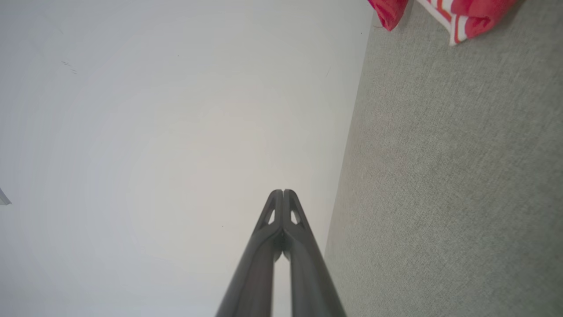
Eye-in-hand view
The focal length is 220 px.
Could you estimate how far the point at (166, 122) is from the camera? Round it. around 18 inches
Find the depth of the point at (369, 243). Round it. around 11 inches
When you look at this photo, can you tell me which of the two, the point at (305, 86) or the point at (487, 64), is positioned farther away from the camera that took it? the point at (305, 86)
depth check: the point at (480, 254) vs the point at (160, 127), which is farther the point at (160, 127)
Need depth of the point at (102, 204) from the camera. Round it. around 21 inches
